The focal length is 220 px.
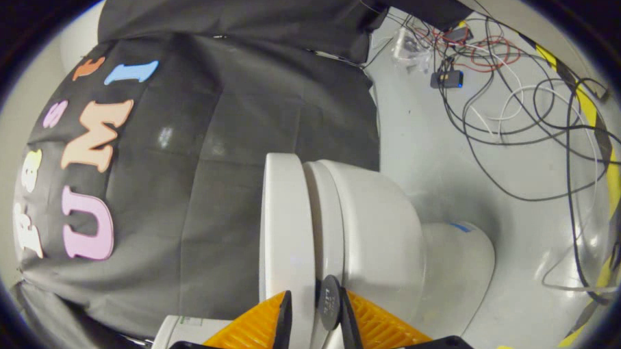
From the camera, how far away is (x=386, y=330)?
74 millimetres

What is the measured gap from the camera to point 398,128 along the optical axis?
679 mm

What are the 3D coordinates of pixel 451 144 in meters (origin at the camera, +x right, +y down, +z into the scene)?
(0.322, -0.092, 0.444)

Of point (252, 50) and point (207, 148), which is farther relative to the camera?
point (252, 50)

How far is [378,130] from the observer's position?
2.712ft

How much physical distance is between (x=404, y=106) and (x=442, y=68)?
0.221 meters

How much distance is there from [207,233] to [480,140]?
0.770 m

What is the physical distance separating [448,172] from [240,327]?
513 mm

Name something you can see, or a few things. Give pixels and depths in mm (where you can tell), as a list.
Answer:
- seat (326,218)
- floor (422,129): 559 mm
- small dark round bumper (331,304)
- toilet lid (287,225)

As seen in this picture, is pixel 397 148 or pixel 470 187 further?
pixel 397 148

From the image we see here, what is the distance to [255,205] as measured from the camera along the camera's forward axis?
0.681m

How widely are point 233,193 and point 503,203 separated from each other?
0.701 m

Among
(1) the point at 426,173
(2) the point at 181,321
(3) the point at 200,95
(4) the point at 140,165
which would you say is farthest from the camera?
(3) the point at 200,95

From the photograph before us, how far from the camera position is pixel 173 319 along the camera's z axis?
13.31 inches

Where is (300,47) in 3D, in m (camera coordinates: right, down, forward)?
(-0.055, -0.720, 0.929)

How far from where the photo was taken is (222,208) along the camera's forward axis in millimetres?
652

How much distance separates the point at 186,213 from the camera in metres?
0.620

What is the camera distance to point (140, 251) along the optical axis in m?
0.540
